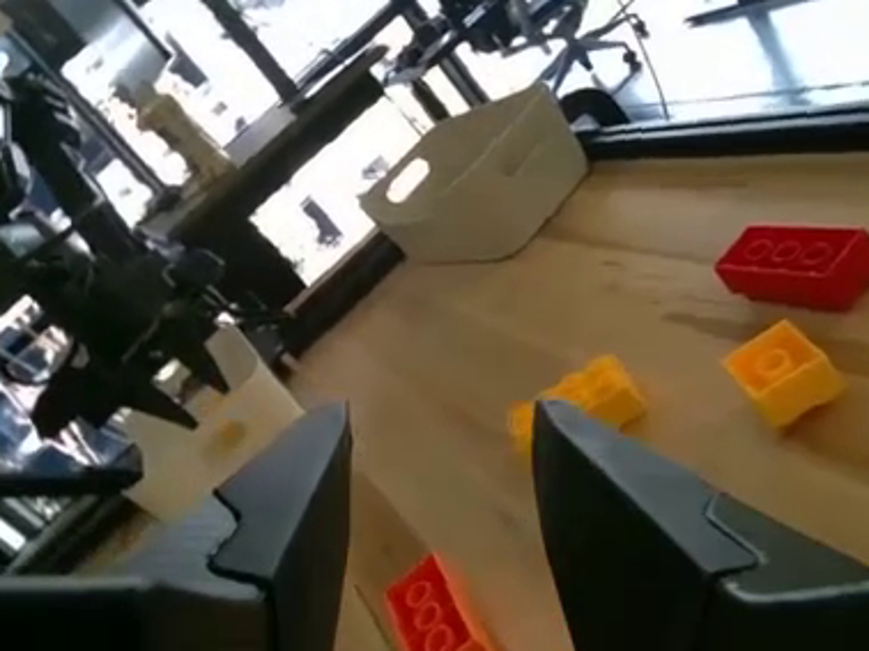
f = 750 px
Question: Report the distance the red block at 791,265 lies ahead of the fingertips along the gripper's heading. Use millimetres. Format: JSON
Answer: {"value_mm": 231}

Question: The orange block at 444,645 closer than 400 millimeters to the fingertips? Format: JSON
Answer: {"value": true}

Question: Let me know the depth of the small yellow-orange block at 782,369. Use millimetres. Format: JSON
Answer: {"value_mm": 294}

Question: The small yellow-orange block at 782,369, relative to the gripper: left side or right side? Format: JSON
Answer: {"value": "right"}

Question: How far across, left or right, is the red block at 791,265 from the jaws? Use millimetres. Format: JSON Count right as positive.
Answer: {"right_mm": 178}

